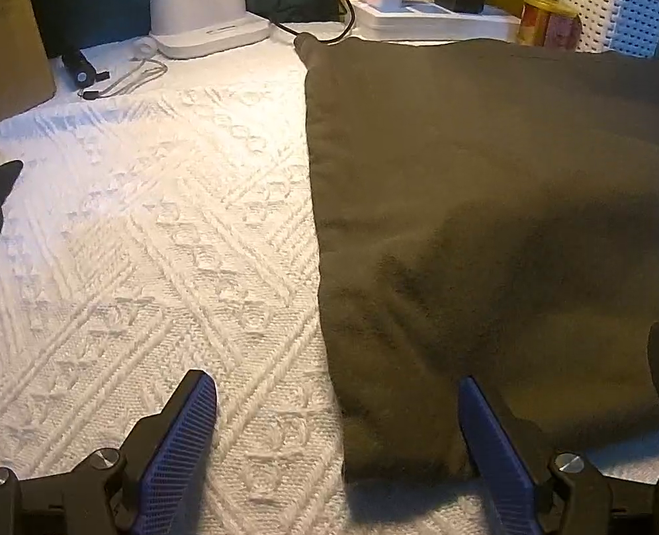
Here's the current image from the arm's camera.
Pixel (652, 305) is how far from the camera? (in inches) 4.9
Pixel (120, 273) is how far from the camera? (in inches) 5.8
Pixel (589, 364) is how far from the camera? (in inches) 4.5
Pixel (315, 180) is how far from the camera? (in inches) 7.0
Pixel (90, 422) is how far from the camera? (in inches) 4.3
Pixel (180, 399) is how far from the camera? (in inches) 3.8
